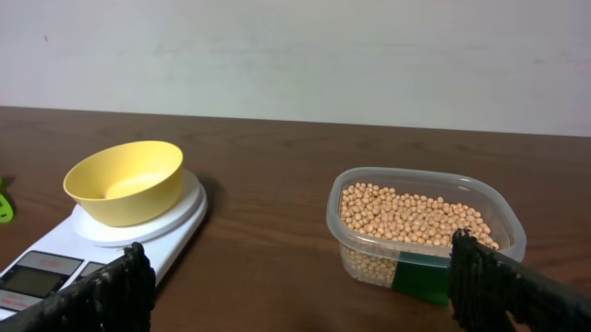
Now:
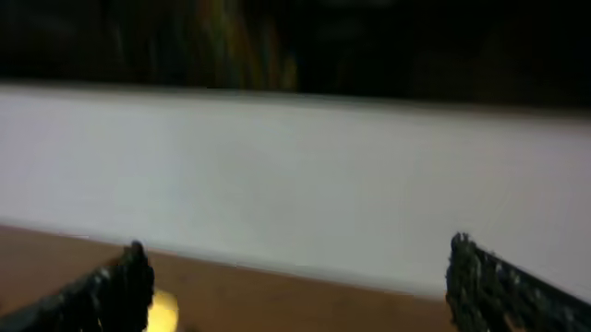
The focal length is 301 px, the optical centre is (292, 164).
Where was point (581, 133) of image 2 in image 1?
out of view
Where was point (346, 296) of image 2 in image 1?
[361, 141]
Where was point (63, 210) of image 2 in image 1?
[46, 82]
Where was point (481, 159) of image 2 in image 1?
out of view
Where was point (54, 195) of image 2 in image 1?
[30, 64]
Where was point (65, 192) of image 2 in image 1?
[40, 60]
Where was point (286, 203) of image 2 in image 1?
[289, 43]
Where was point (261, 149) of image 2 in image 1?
out of view
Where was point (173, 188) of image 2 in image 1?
[156, 40]
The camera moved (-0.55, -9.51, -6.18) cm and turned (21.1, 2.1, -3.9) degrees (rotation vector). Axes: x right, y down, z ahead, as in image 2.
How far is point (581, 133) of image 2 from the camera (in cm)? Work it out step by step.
Match in image 1: out of view, so can't triangulate
Depth: about 51.2 cm
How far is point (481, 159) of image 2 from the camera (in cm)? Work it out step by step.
Match in image 1: out of view, so can't triangulate
Depth: about 55.3 cm
